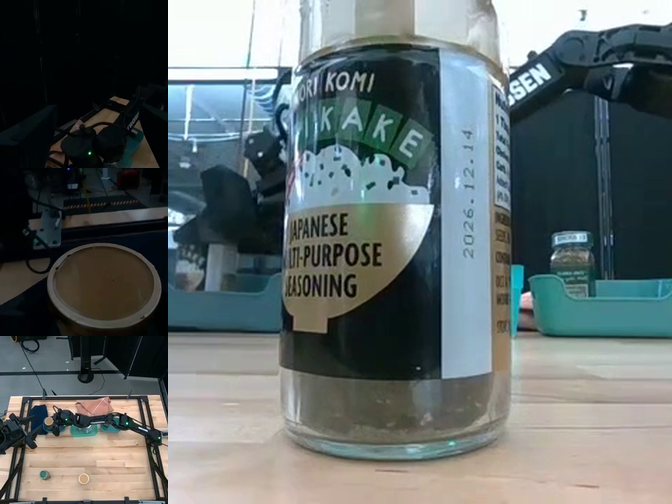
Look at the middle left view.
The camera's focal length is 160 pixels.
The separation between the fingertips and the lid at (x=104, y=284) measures 0.017 metres.
